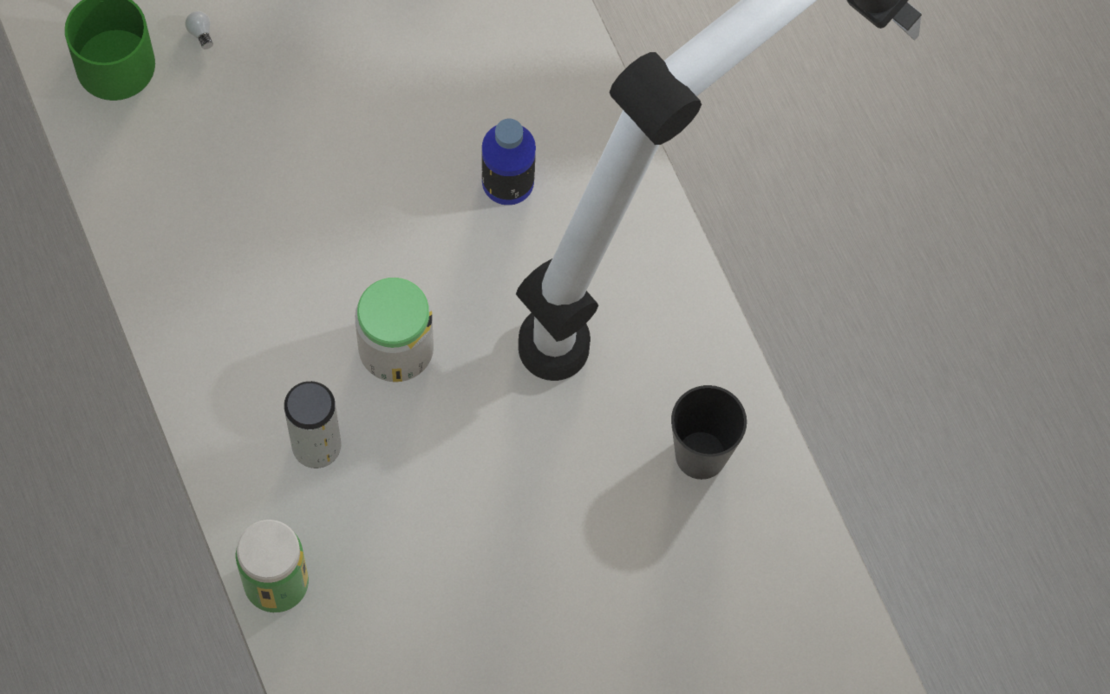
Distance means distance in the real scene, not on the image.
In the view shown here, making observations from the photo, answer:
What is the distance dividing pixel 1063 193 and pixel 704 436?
1.313 metres

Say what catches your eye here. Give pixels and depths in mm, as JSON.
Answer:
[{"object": "jar", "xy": [271, 566], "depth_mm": 2746}, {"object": "can", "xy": [312, 424], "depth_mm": 2790}]

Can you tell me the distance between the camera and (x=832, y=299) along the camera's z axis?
13.074ft

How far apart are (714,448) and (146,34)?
77.5 cm

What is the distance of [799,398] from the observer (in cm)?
392.8

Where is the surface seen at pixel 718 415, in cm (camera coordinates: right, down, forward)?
(17.4, 7.2, 288.9)

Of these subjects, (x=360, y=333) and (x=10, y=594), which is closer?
(x=360, y=333)

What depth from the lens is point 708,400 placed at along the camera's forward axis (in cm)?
286.6

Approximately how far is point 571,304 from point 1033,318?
4.469ft

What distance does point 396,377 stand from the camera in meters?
2.933

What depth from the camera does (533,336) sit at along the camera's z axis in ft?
9.636

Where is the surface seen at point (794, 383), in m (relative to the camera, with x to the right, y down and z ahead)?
(0.347, 0.053, 3.936)

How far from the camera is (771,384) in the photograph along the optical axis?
9.715 ft

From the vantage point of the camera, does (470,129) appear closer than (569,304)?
No

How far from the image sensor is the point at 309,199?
3026 millimetres

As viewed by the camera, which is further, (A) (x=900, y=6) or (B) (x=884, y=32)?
(B) (x=884, y=32)

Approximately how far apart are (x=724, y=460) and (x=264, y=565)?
0.493 metres

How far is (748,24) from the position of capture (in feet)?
8.443
